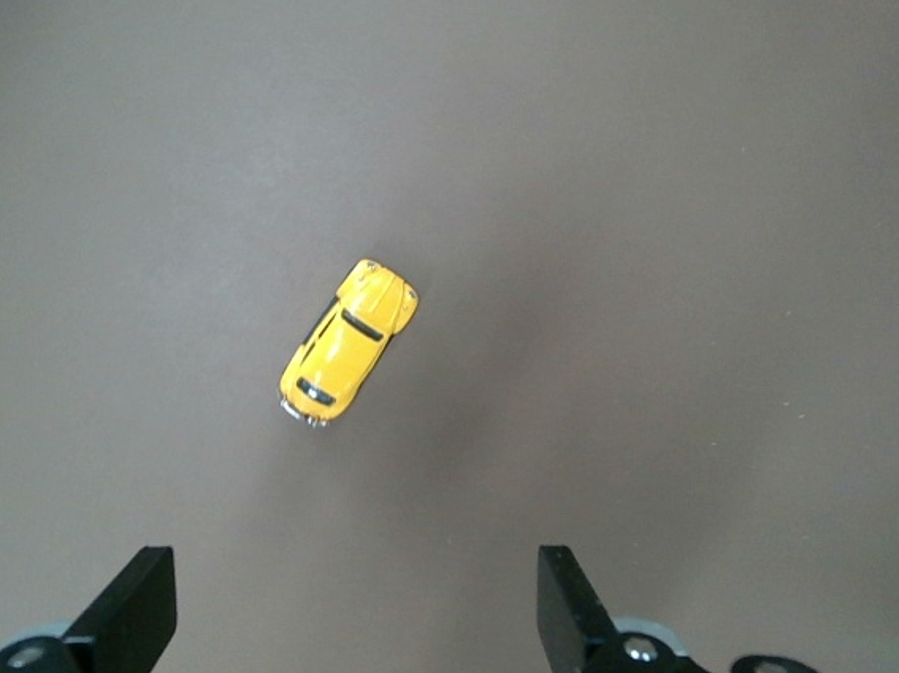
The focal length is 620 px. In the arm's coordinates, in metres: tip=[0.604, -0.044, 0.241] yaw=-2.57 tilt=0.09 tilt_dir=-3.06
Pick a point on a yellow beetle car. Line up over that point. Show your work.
Yellow beetle car: at (371, 306)
Spot straight below the gripper: (353, 381)
Offset right in the image ≈ 0.013 m
Offset up in the image ≈ 0.045 m
Image right, in the arm's axes = (cos(yaw), sin(yaw)) = (cos(-2.57), sin(-2.57)) = (-0.841, -0.541)
Image up, in the arm's axes = (-sin(yaw), cos(yaw)) = (0.541, -0.841)
Move = offset right · image right + offset up · image up = 0.013 · (-0.841, -0.541) + 0.045 · (0.541, -0.841) = (0.013, -0.045) m
Goal = tip + move = (0.604, -0.044) + (0.013, -0.045) = (0.617, -0.089) m
Length of the move = √(0.013² + (-0.045)²) = 0.047 m
Lined up already (within 0.02 m)? 0.047 ≥ 0.02, so no
